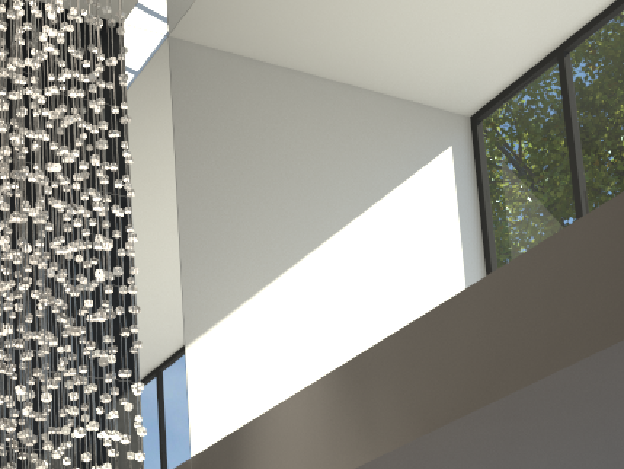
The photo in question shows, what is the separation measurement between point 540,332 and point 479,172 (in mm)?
4436

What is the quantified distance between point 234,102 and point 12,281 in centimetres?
239

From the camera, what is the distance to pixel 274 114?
8.31 m

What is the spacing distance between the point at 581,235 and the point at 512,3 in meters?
3.79

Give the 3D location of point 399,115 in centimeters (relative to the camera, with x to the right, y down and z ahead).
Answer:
(58, -75, 889)

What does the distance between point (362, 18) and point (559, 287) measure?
3.82 meters

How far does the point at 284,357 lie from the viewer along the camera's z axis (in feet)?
24.9

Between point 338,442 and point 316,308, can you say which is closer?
point 338,442

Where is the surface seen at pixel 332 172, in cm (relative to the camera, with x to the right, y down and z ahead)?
(13, -37, 837)

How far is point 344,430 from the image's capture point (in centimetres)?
567

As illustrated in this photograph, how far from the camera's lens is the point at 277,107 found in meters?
8.35

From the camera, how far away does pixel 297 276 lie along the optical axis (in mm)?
7890

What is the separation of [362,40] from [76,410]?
4.00 metres

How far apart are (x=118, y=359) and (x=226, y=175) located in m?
1.47

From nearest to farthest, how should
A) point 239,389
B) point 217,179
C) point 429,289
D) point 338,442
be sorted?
point 338,442
point 239,389
point 217,179
point 429,289

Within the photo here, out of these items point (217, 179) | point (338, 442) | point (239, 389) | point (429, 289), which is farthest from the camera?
point (429, 289)

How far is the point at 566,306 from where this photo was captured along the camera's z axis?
4.58 meters

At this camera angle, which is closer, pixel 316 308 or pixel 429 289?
pixel 316 308

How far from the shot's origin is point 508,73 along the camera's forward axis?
8.81m

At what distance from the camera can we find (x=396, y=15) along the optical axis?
26.7 feet

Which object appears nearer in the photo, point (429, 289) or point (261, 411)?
point (261, 411)

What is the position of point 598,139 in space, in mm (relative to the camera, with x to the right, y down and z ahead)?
(1734, -539, 8104)

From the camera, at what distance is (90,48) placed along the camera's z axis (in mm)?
5922
